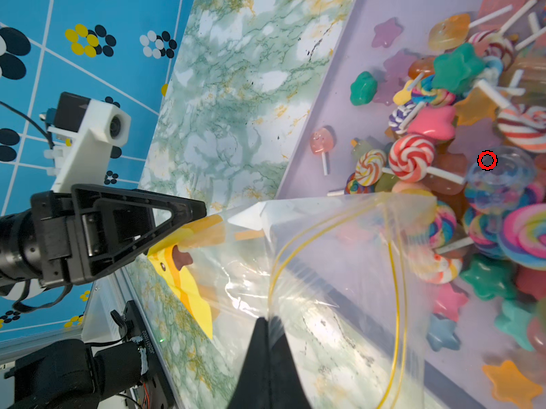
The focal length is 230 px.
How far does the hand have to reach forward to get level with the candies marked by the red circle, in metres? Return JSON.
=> {"estimate_m": 0.046}
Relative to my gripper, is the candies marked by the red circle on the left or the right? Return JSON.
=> {"estimate": "right"}
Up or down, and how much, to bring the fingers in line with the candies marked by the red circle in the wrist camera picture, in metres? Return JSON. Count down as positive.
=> {"down_m": -0.054}
